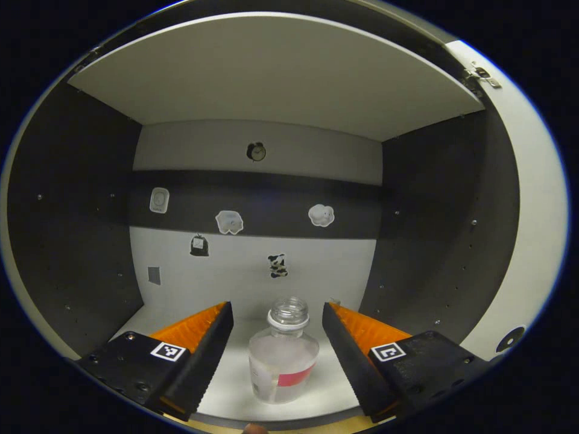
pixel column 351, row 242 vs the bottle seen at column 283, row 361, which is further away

pixel column 351, row 242

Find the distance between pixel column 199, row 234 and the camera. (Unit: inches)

11.7 in

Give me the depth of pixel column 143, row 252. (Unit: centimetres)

27.9 cm

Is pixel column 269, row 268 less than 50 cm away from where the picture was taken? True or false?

true

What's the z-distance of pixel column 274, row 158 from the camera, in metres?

0.307 m

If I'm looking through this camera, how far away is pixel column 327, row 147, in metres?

0.322 m

